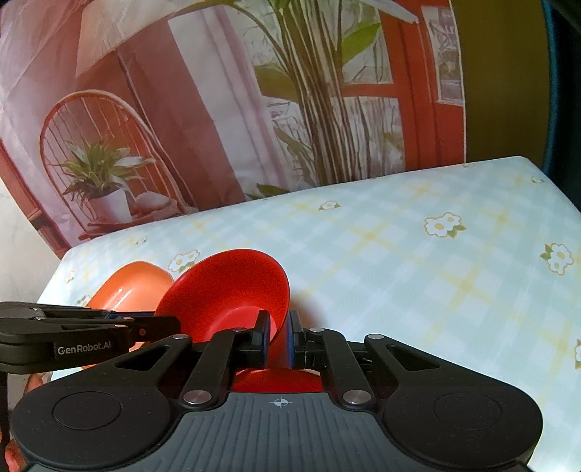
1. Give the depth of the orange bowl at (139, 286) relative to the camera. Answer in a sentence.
The orange bowl at (139, 286) sits about 31.4cm away.
